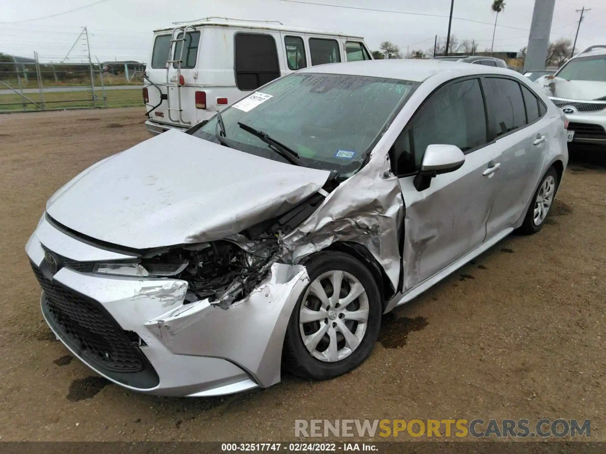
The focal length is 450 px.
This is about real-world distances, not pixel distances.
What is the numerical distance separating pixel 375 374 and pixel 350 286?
1.82 feet

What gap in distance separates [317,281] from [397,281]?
2.16 feet

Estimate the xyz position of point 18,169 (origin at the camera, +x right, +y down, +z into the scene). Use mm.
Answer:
(-4666, -939, 7383)

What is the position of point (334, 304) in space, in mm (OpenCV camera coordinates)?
(174, 433, 2516)

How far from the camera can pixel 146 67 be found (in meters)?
8.27

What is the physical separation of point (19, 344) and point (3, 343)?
4.1 inches

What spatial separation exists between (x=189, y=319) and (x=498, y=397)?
176 centimetres

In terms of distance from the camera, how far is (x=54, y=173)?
23.4 ft

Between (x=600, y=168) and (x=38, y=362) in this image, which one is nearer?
(x=38, y=362)

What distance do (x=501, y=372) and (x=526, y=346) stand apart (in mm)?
380

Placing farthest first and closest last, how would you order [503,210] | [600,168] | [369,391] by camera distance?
[600,168] → [503,210] → [369,391]

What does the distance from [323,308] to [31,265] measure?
5.37 feet

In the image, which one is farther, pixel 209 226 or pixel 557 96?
pixel 557 96

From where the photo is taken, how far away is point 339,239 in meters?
2.49

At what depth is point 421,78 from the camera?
3104 millimetres

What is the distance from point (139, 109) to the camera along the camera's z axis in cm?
1733

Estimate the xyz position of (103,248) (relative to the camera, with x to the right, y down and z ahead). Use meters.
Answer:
(-0.95, 0.10, 2.15)

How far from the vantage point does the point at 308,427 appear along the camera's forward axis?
2.30 meters

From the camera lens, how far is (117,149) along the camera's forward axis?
906cm

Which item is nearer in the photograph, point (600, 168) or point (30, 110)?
point (600, 168)

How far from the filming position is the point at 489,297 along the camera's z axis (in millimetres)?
3516

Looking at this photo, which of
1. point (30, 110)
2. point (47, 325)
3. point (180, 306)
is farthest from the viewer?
point (30, 110)

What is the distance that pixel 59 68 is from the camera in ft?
59.1
